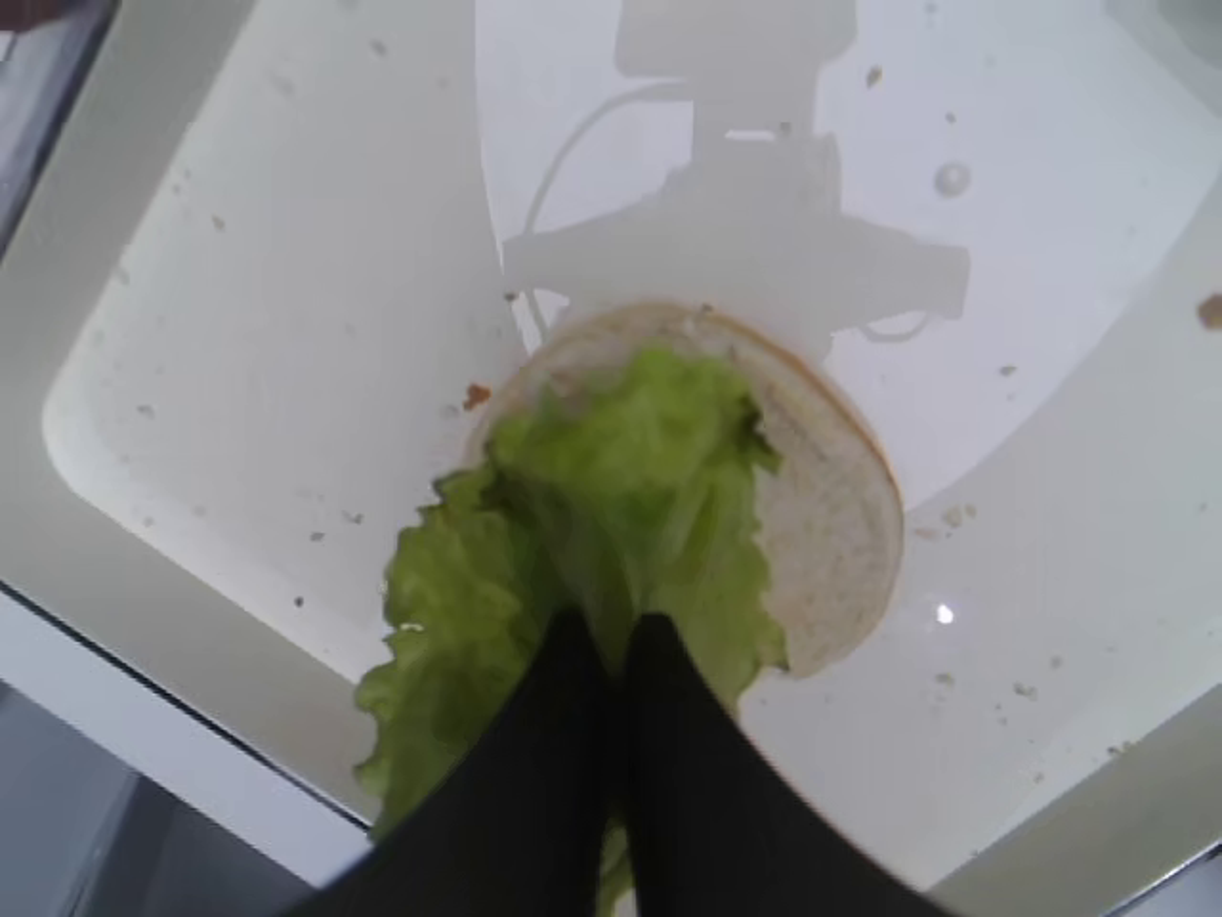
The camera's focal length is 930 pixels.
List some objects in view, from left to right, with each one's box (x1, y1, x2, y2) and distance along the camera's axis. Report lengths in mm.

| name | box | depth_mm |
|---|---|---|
| white tray | [0, 0, 1222, 886] | 191 |
| round bread slice | [466, 304, 903, 676] | 183 |

